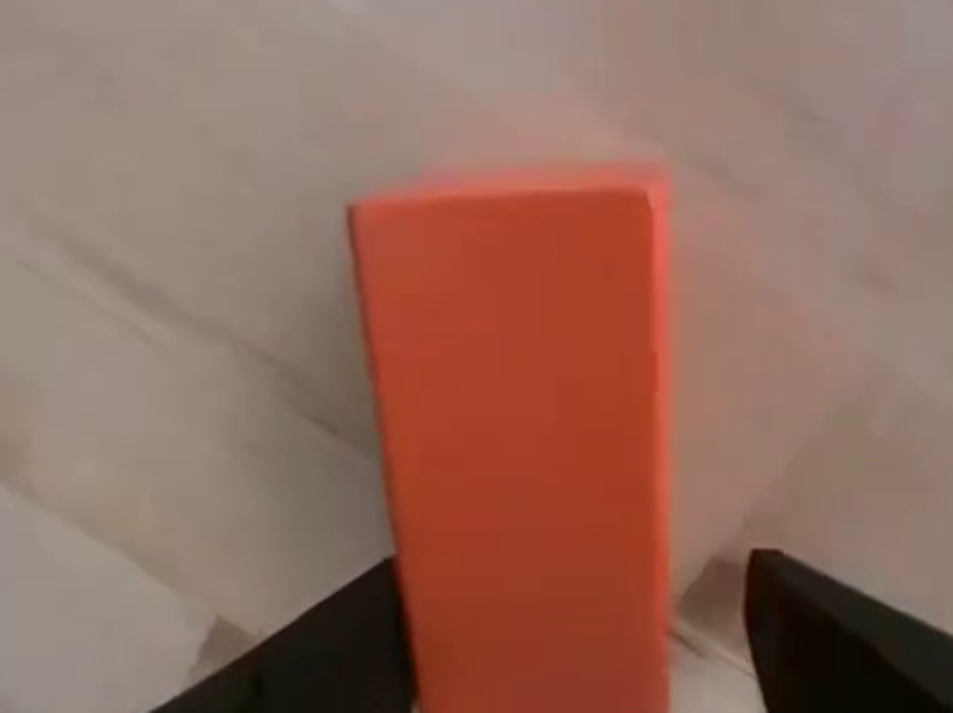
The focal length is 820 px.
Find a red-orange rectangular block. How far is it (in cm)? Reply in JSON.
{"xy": [509, 264], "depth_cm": 7.2}
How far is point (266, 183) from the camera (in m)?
0.105
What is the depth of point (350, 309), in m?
0.109
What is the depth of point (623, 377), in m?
0.075
